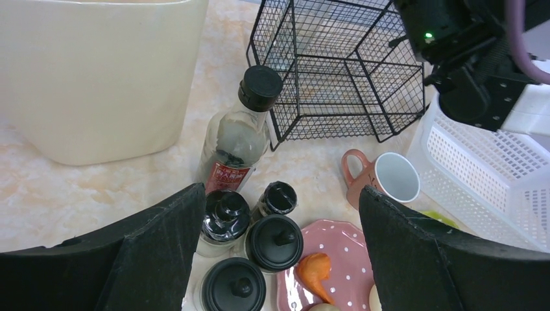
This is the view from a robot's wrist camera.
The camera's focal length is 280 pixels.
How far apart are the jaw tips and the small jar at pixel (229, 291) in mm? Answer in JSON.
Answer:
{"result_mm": 168}
